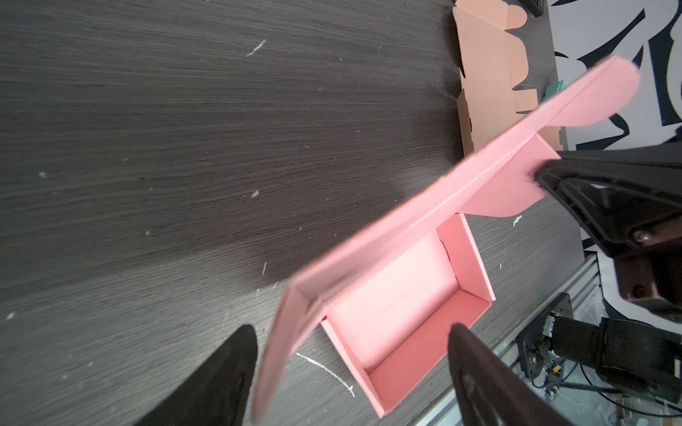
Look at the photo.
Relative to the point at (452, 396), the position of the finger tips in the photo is higher.
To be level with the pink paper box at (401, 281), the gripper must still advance 14 centimetres.
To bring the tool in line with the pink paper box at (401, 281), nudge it right.
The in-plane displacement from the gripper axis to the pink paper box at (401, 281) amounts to 6 centimetres right and 10 centimetres down.
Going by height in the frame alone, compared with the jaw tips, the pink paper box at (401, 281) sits higher.
